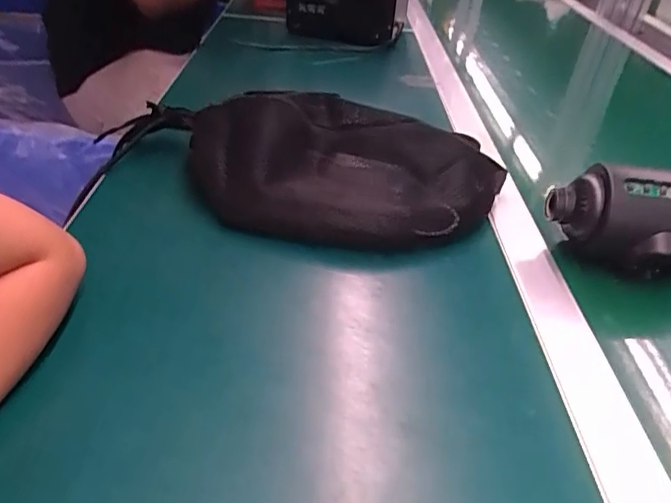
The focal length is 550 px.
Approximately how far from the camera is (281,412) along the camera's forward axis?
306 millimetres

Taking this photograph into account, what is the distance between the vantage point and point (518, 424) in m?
0.303

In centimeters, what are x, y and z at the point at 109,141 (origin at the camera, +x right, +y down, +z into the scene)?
(-38.3, -18.7, 92.5)

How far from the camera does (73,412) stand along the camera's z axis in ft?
0.975

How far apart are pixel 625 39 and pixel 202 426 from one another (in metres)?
1.208

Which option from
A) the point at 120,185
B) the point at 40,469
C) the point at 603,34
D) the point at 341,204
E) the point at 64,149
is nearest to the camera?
the point at 40,469

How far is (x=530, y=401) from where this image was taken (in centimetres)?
31.8

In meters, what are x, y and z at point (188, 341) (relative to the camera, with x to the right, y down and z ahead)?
(-0.093, 0.057, 0.347)

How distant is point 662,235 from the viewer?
40.4 cm

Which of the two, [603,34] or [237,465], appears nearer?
[237,465]

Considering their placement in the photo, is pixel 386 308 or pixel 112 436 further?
pixel 386 308

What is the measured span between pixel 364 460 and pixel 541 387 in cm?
12.0

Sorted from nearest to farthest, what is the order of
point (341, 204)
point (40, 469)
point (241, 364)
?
1. point (40, 469)
2. point (241, 364)
3. point (341, 204)

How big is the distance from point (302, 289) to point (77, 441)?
16.8cm

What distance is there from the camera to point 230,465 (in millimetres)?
278

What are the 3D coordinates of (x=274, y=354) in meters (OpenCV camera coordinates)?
(-0.038, 0.064, 0.341)

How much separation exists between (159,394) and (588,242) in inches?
13.24

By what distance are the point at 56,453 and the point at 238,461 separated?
0.303 ft

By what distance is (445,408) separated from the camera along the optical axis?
1.031 ft

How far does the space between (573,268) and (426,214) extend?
13.3cm

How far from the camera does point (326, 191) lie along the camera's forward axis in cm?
42.6

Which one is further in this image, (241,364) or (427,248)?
(427,248)

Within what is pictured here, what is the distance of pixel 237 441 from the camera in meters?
0.289
